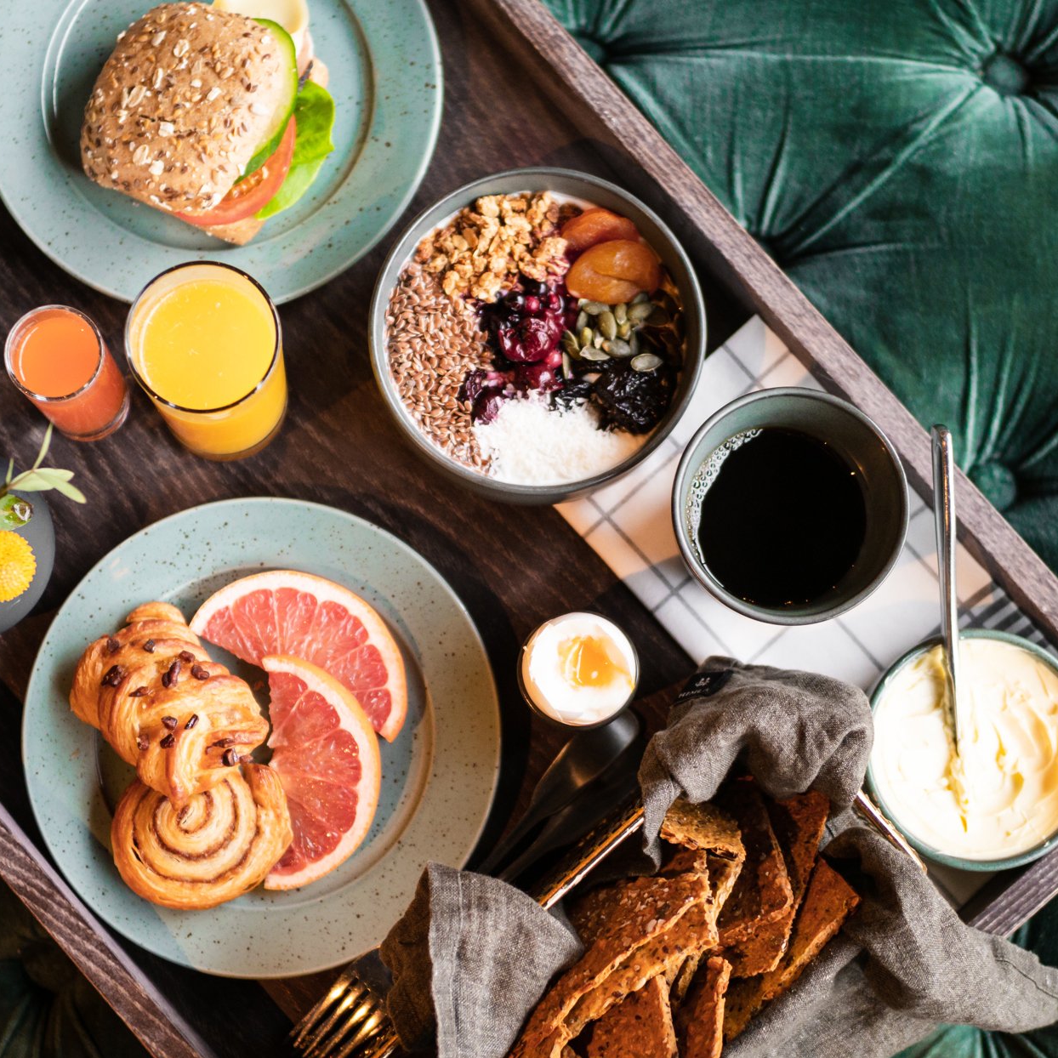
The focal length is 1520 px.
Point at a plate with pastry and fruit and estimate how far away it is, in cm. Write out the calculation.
Location: (258, 734)
Edges: (107, 921), (412, 550)
Span in pixels = sqrt((412 - 107)^2 + (921 - 550)^2) = 480 px
Real span: about 20.4 cm
Distance from the camera = focal length * real span / span in pixels = 1520 * 20.4 / 480 = 64.6 cm
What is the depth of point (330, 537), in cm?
65.8
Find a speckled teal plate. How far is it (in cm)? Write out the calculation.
Location: (412, 763)
Edges: (159, 954), (379, 528)
Span in pixels = sqrt((379 - 159)^2 + (954 - 528)^2) = 479 px
Real span: about 20.5 cm
Distance from the camera = focal length * real span / span in pixels = 1520 * 20.5 / 479 = 65.1 cm
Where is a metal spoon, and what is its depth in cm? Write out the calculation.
Location: (947, 568)
Edges: (940, 423), (955, 752)
Span in pixels = sqrt((955 - 940)^2 + (752 - 423)^2) = 329 px
Real span: about 13.8 cm
Distance from the camera = focal length * real span / span in pixels = 1520 * 13.8 / 329 = 63.8 cm
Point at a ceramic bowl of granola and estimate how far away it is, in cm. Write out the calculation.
Location: (536, 334)
Edges: (421, 454), (653, 214)
Span in pixels = sqrt((653 - 421)^2 + (454 - 214)^2) = 334 px
Real span: about 14.3 cm
Distance from the camera = focal length * real span / span in pixels = 1520 * 14.3 / 334 = 65.1 cm
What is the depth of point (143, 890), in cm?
62.0
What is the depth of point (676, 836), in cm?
57.2
